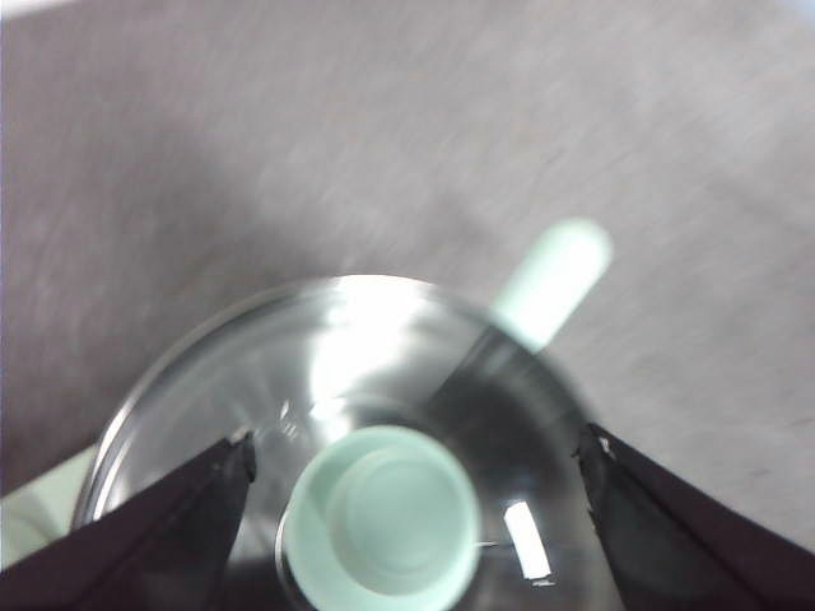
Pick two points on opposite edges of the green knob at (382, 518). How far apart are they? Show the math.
Real size: about 4.8 cm
Endpoints: (287, 518), (480, 518)
Size in the image = 480 - 287 = 193 px
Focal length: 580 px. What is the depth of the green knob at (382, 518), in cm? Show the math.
Distance = focal length * real size / size in the image = 580 * 4.8 / 193 = 14.4 cm
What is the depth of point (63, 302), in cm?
31.8
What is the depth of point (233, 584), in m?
0.173
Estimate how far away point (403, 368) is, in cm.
20.9
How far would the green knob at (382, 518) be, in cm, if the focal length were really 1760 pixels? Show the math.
Distance = focal length * real size / size in the image = 1760 * 4.8 / 193 = 43.8 cm
